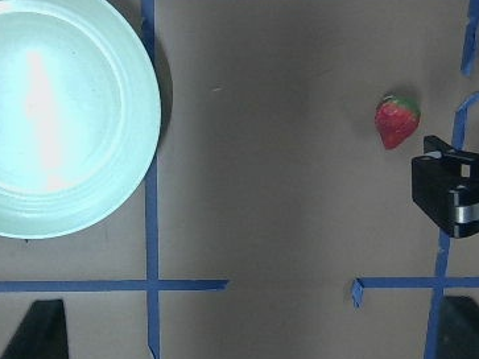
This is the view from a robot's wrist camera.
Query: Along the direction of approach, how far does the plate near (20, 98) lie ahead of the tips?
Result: 307 mm.
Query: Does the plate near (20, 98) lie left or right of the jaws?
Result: Left.
